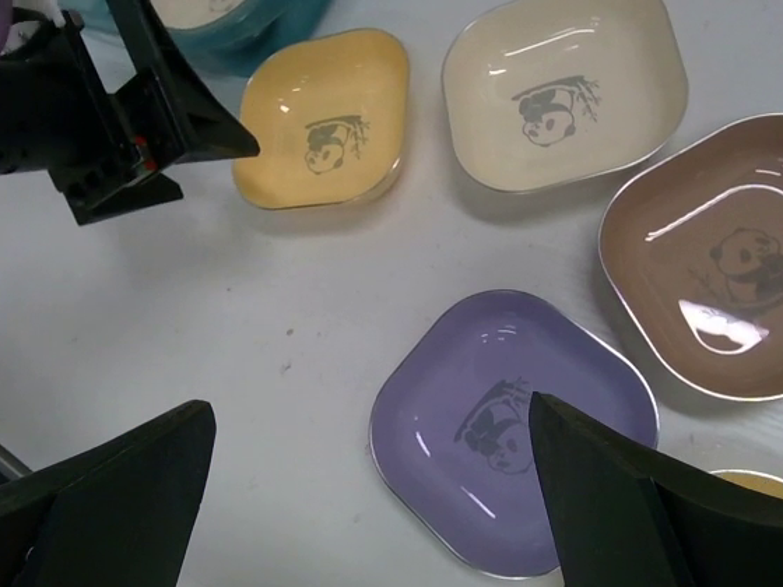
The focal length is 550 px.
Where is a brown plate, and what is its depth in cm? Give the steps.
Pixel: (717, 252)
Opposite edges: (717, 132), (717, 396)
Span in the image = 396 - 132 = 264 px
Actual span ≈ 14.9 cm
Depth = focal length * actual span / span in the image = 550 * 14.9 / 264 = 31.0 cm
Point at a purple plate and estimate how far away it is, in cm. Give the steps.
Pixel: (450, 436)
Opposite edges: (429, 526), (587, 332)
Span in the image = sqrt((587 - 429)^2 + (526 - 332)^2) = 250 px
Actual span ≈ 14.6 cm
Depth = focal length * actual span / span in the image = 550 * 14.6 / 250 = 32.1 cm
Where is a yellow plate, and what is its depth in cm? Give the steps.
Pixel: (323, 105)
Opposite edges: (321, 39), (321, 204)
Span in the image = 204 - 39 = 165 px
Actual span ≈ 12.8 cm
Depth = focal length * actual span / span in the image = 550 * 12.8 / 165 = 42.7 cm
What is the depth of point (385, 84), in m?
0.425
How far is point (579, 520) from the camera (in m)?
0.112
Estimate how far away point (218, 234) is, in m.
0.457
